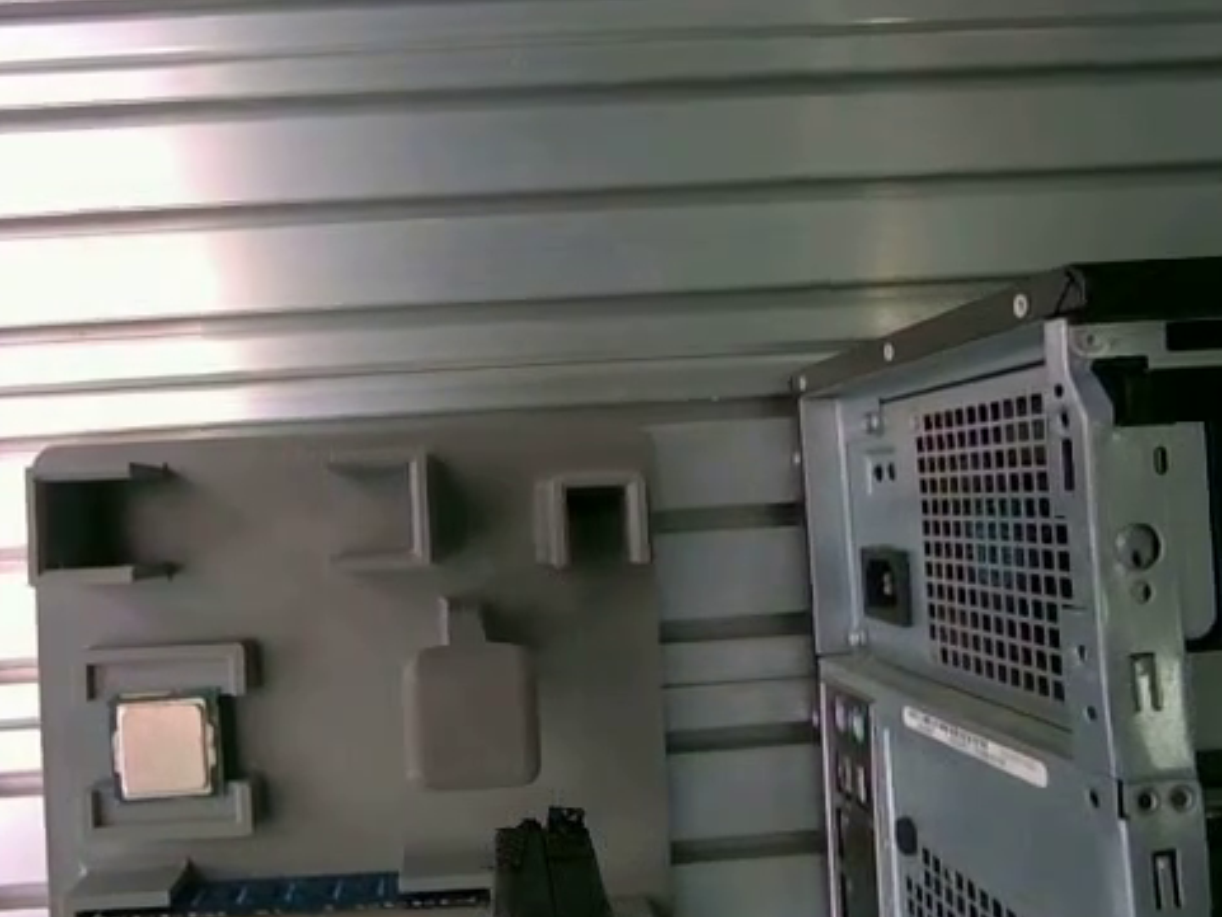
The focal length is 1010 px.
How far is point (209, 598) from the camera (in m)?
0.355
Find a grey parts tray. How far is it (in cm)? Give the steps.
Pixel: (336, 654)
Opposite edges: (43, 738), (662, 704)
Span in the image = √((662 - 43)² + (738 - 704)²) = 620 px
True span ≈ 22.0 cm
Depth = focal length · true span / span in the image = 1010 · 22.0 / 620 = 35.8 cm
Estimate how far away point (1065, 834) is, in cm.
21.2
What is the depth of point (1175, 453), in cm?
19.8
